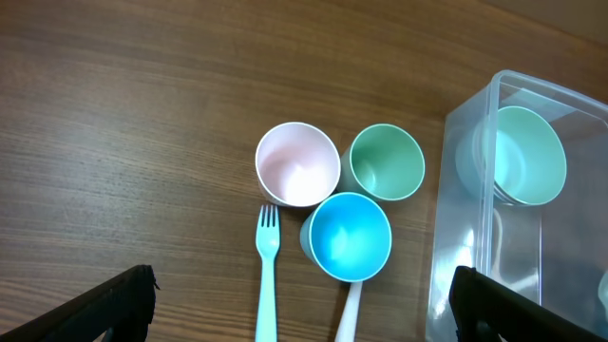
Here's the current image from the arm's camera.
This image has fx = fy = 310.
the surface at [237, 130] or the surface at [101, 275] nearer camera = the surface at [101, 275]
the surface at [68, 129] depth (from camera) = 0.312 m
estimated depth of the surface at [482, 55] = 0.468 m
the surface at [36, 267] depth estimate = 0.280 m
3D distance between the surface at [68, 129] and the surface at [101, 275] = 0.151 m
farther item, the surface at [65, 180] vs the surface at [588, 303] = the surface at [588, 303]
